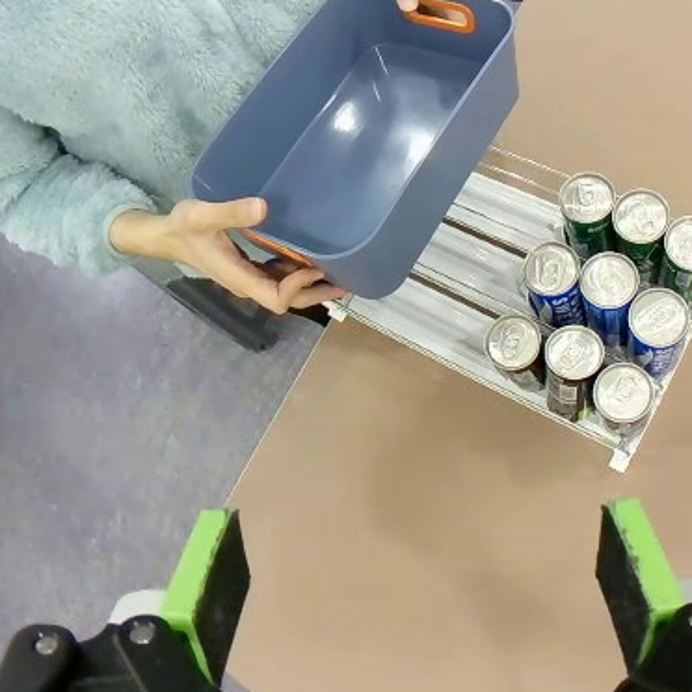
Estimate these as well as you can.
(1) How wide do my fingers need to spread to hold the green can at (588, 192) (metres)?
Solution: 0.040
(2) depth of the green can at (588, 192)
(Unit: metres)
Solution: 0.544
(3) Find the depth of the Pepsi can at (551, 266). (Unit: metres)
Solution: 0.584
